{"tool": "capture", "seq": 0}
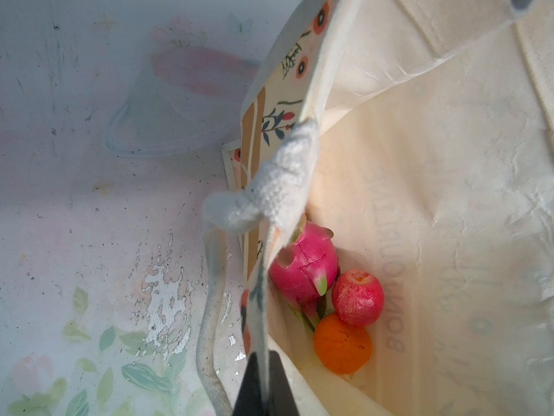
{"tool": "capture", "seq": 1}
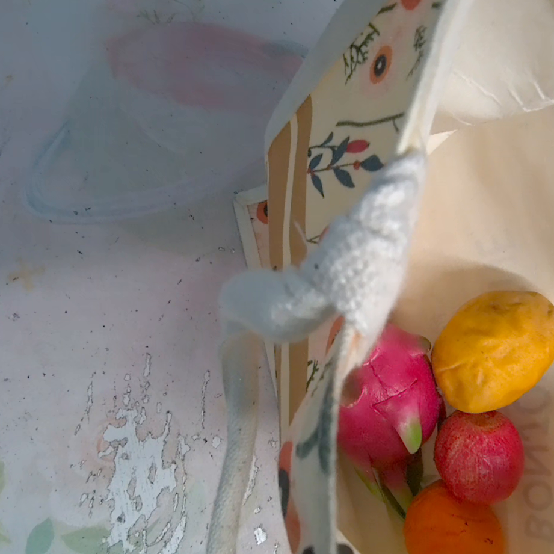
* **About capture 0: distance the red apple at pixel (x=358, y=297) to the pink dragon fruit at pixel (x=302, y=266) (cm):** 6.5
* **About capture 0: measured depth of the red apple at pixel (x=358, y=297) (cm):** 24.0
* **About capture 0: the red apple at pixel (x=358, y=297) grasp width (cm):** 5.3
